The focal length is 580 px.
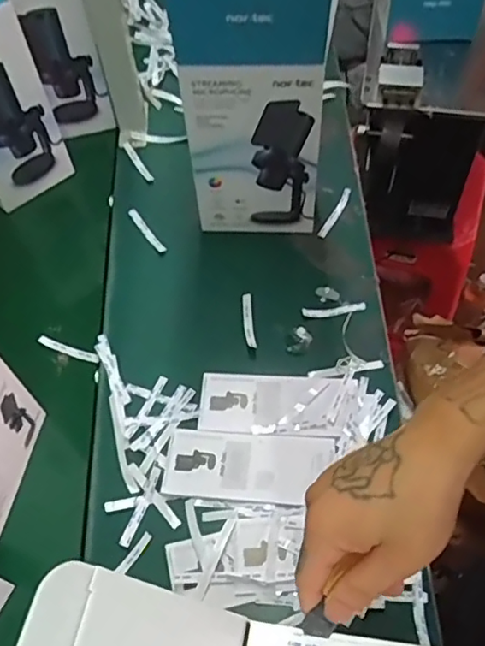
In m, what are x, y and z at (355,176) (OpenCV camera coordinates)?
(0.164, -0.198, 0.859)

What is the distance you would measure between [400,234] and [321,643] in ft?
3.17

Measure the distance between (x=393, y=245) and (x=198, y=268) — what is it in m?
0.57

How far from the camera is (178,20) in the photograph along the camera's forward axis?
0.59 metres

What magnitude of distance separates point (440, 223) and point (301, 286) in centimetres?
48.0

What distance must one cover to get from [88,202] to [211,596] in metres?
0.64

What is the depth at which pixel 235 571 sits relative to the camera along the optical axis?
0.55 m

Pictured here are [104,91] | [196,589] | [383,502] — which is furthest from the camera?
[104,91]

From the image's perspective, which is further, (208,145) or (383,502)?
(208,145)

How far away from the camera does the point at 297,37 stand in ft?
1.96

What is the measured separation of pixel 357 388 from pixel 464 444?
374mm

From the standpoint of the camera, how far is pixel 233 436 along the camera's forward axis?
63.6 cm

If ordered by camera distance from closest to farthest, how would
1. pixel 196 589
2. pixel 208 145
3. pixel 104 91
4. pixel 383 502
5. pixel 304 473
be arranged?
1. pixel 383 502
2. pixel 196 589
3. pixel 304 473
4. pixel 208 145
5. pixel 104 91

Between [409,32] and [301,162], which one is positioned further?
[409,32]

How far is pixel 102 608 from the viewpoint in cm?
25.5

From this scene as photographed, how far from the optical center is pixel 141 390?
67.8cm

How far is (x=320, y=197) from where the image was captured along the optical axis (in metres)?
0.87

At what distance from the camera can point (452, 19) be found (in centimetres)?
99.7

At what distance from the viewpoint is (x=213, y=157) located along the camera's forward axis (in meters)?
0.72

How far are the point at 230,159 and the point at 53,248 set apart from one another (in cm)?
35.6

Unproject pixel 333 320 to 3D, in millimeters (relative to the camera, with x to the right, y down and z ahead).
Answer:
(115, 3, 727)

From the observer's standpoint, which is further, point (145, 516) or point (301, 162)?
point (301, 162)

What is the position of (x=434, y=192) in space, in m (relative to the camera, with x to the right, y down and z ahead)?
(0.362, -0.230, 1.109)
